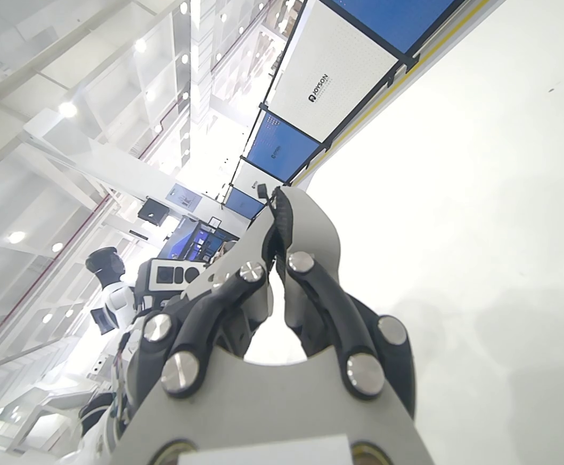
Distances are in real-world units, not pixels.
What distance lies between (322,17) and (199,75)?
422.0 centimetres

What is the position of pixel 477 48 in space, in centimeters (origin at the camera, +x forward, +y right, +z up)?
(26.4, 25.1, 23.6)

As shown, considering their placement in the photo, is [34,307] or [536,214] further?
[34,307]

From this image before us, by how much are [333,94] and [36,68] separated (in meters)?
3.256

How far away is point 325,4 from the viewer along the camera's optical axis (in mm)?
1276

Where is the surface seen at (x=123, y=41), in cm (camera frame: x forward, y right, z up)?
(283.9, -200.8, 243.0)

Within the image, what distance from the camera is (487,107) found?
0.216m

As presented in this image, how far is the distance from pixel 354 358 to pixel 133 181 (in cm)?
411.6

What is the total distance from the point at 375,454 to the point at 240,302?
0.051 m

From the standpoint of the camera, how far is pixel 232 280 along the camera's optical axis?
89 mm

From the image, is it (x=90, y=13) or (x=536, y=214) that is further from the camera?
(x=90, y=13)

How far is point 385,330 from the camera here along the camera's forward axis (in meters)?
0.074

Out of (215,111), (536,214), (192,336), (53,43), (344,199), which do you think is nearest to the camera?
(192,336)

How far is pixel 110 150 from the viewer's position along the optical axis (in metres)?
3.388

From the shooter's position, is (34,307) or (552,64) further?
(34,307)

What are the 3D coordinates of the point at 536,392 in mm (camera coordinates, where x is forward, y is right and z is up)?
(125, 130, -81)

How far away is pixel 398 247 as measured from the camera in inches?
10.13

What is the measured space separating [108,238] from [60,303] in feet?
4.579

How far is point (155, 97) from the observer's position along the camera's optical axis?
13.876 ft

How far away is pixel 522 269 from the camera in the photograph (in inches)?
5.80

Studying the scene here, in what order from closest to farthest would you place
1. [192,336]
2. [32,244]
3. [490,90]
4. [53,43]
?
[192,336], [490,90], [53,43], [32,244]

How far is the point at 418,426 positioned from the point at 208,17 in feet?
18.886

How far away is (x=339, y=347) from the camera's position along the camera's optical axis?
69 mm
